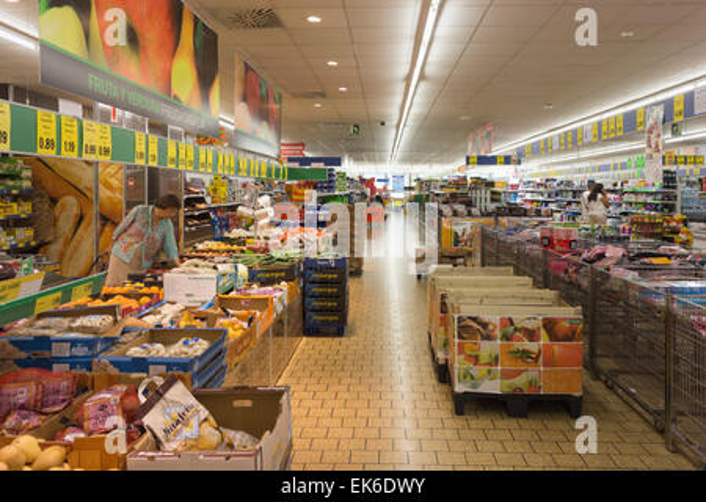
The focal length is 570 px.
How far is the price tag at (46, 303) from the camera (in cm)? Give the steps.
Opposite edges: (34, 306), (62, 297)
Physical size ≈ 22.5 cm
Apparent size = sqrt((62 - 34)^2 + (306 - 297)^2) = 29 px
Distance from the camera = focal length * physical size / apparent size = 570 * 22.5 / 29 = 442.2 cm
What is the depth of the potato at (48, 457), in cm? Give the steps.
Opposite edges: (31, 465), (66, 457)
Physical size ≈ 13.3 cm
Apparent size = sqrt((66 - 31)^2 + (465 - 457)^2) = 36 px
Distance from the camera = focal length * physical size / apparent size = 570 * 13.3 / 36 = 210.6 cm
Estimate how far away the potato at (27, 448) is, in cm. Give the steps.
Opposite edges: (17, 436), (33, 462)
Physical size ≈ 11.2 cm
Apparent size = sqrt((33 - 17)^2 + (462 - 436)^2) = 31 px
Distance from the camera = focal length * physical size / apparent size = 570 * 11.2 / 31 = 205.9 cm
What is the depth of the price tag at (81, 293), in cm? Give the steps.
Opposite edges: (71, 295), (92, 287)
Physical size ≈ 20.2 cm
Apparent size = sqrt((92 - 71)^2 + (295 - 287)^2) = 22 px
Distance from the camera = focal length * physical size / apparent size = 570 * 20.2 / 22 = 523.4 cm
